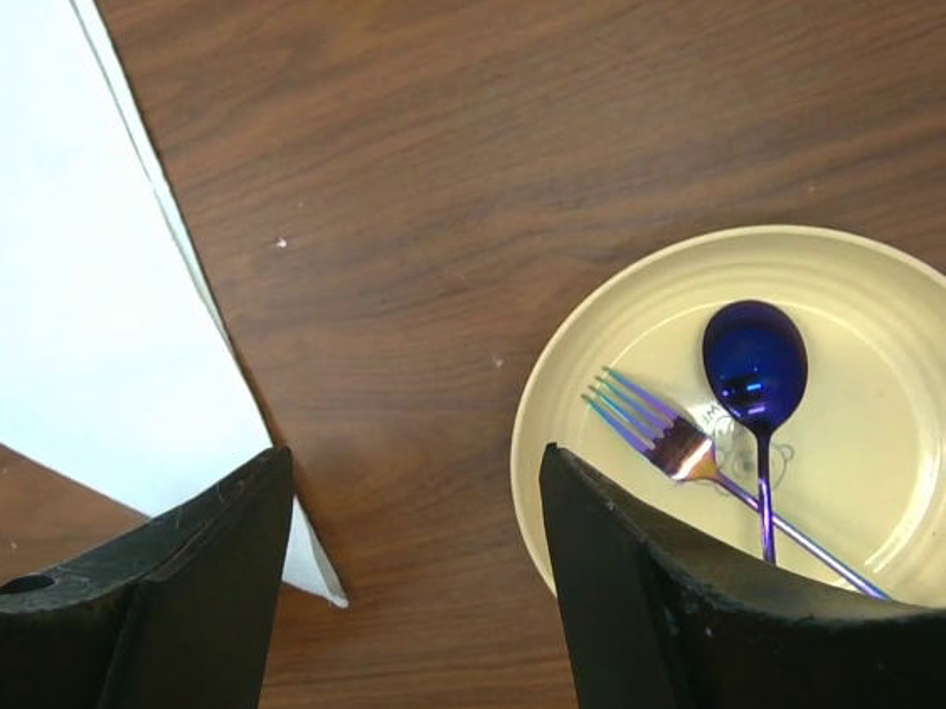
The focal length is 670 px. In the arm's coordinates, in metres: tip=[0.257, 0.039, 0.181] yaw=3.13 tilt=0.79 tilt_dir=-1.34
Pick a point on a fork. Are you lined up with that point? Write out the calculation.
Fork: at (652, 428)
Where the gripper would land, going straight down: (503, 378)
Error right in the image: about 0.066 m
Error up in the image: about -0.017 m
Image right, in the arm's axes = (cos(yaw), sin(yaw)) = (cos(3.13), sin(3.13)) = (-1.000, 0.012)
Image up, in the arm's axes = (-sin(yaw), cos(yaw)) = (-0.012, -1.000)
Move = error right * image right + error up * image up = 0.066 * (-1.000, 0.012) + (-0.017) * (-0.012, -1.000) = (-0.066, 0.018) m
Goal = tip + move = (0.257, 0.039) + (-0.066, 0.018) = (0.191, 0.057) m
Distance to move = sqrt((-0.066)^2 + 0.018^2) = 0.068 m
Lined up (within 0.02 m)? 0.068 >= 0.02, so no
